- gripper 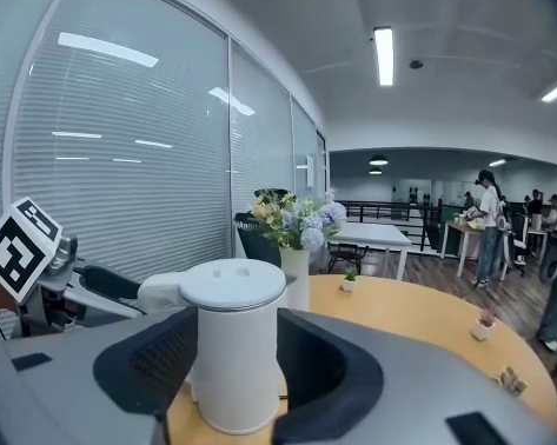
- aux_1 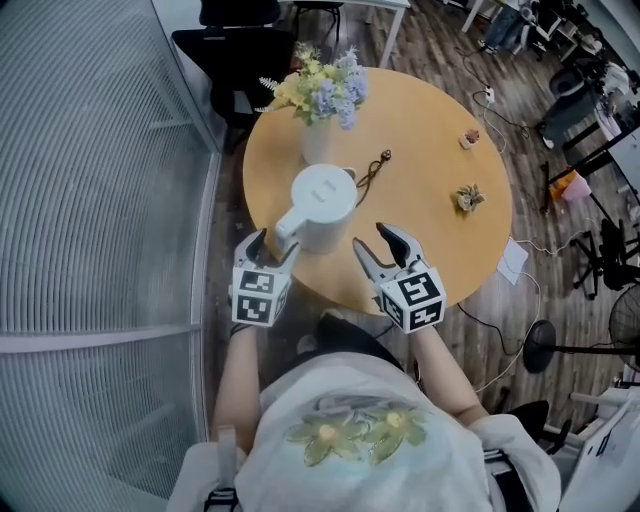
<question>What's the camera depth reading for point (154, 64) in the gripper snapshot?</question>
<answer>The range from the camera to point (154, 64) in the gripper snapshot is 535 mm.</answer>
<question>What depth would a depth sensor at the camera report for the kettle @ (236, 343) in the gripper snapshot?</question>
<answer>The distance between the lens and the kettle @ (236, 343) in the gripper snapshot is 154 mm.</answer>
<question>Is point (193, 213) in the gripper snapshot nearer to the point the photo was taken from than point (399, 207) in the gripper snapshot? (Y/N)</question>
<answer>Y</answer>
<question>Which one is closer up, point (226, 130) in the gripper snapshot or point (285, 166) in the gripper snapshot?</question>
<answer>Of point (226, 130) in the gripper snapshot and point (285, 166) in the gripper snapshot, the shallower in depth is point (226, 130) in the gripper snapshot.</answer>
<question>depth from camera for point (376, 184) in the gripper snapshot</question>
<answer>Point (376, 184) in the gripper snapshot sits 4582 mm from the camera.</answer>
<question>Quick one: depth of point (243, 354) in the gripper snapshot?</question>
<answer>The distance from the camera to point (243, 354) in the gripper snapshot comes out to 158 mm.</answer>
